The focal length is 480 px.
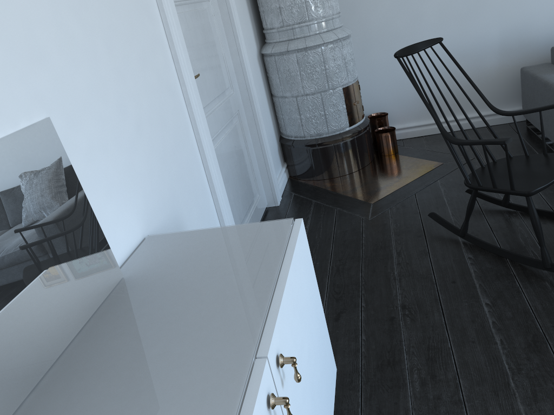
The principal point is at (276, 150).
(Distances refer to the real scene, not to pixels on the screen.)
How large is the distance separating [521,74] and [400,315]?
2477mm

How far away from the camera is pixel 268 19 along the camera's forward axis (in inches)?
139

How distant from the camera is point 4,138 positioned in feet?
3.62

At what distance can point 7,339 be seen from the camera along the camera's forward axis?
99cm

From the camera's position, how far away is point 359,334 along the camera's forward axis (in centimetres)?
202

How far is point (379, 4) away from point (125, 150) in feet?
9.43

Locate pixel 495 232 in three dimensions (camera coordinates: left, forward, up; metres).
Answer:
(-1.15, 2.51, -0.43)

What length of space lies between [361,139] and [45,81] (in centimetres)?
274

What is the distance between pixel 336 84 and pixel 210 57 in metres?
1.14

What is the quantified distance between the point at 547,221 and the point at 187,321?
833cm

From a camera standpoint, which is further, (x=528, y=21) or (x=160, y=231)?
(x=528, y=21)

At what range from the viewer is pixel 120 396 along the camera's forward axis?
27.8ft

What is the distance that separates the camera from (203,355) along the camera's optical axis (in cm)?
913

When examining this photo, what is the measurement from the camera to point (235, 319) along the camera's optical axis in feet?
31.5

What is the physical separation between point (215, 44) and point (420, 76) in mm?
1954

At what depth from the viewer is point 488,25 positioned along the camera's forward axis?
3777mm

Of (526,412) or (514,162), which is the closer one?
(526,412)

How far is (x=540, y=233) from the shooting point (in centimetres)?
208

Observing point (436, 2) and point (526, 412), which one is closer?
point (526, 412)

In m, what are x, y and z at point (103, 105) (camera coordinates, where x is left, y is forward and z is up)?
(0.56, 1.53, 0.14)

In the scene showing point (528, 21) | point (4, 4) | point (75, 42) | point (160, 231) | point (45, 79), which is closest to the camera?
point (4, 4)

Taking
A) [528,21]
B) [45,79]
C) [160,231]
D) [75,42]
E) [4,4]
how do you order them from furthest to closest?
[528,21], [160,231], [75,42], [45,79], [4,4]

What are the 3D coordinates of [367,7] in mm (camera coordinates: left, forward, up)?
(-739, 3887, 1168)
